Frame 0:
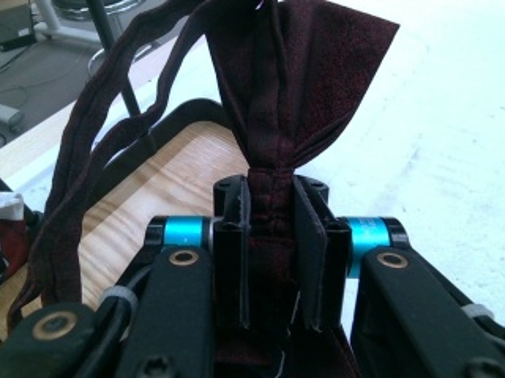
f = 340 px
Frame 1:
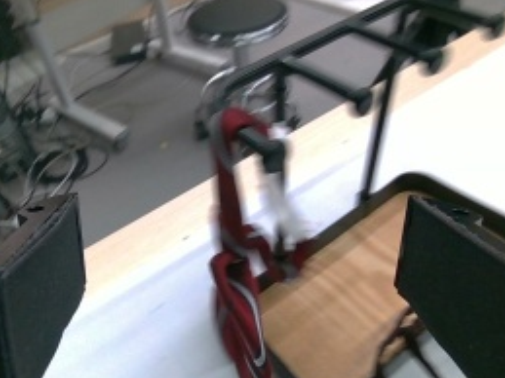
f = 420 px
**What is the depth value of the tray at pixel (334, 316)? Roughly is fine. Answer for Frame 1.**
The tray at pixel (334, 316) appears at a camera distance of 30 centimeters.

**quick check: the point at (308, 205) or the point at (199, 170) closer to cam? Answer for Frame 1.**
Between the point at (308, 205) and the point at (199, 170), the one closer to the camera is the point at (308, 205).

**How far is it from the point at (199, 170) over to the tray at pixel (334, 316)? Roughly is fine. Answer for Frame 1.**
Measured point to point, the point at (199, 170) and the tray at pixel (334, 316) are 117 centimeters apart.

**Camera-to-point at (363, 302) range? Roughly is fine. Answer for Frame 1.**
The camera depth at the point at (363, 302) is 31 centimeters.

